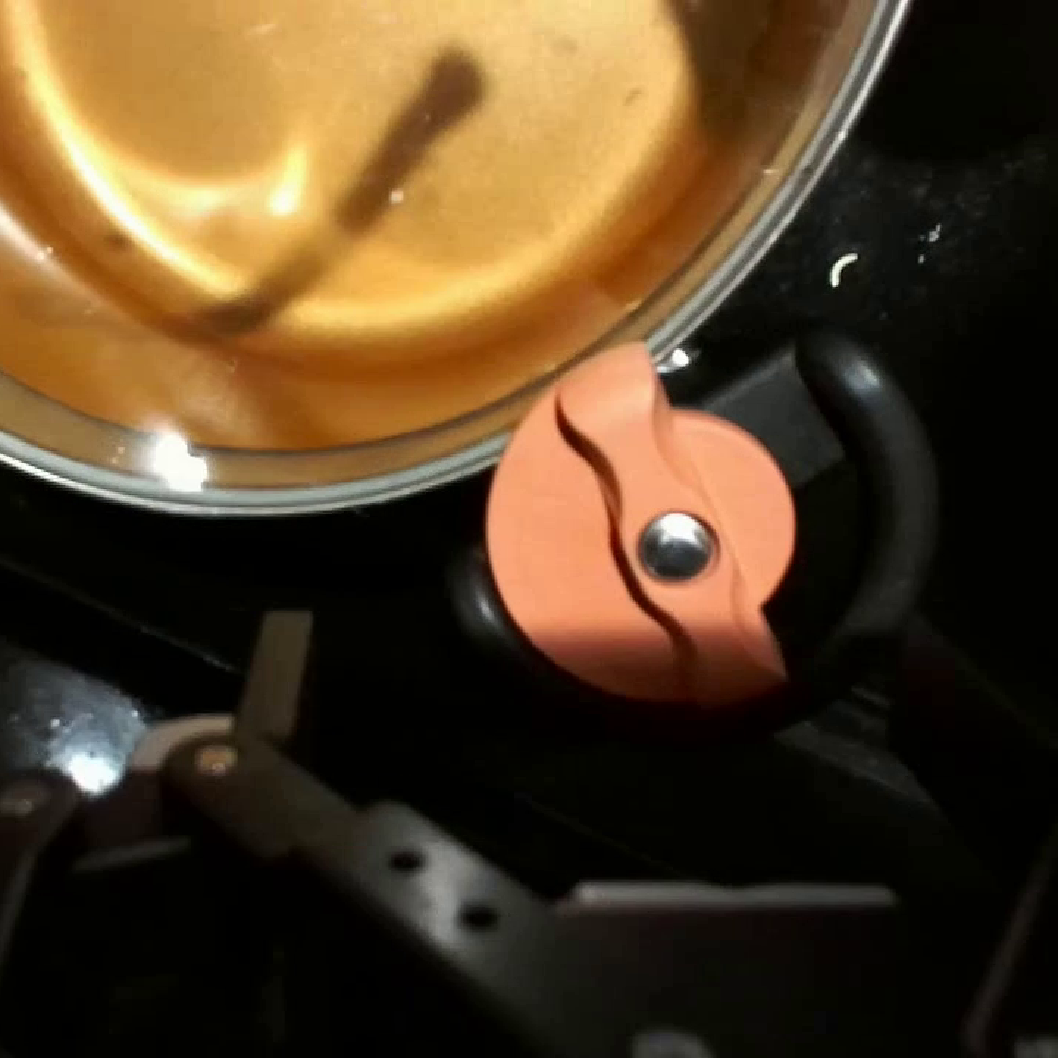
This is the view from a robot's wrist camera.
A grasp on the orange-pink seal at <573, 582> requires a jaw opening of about 6.0 centimeters.
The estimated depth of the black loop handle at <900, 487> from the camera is 17.4 centimeters.
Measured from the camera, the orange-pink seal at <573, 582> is 18.4 centimeters away.
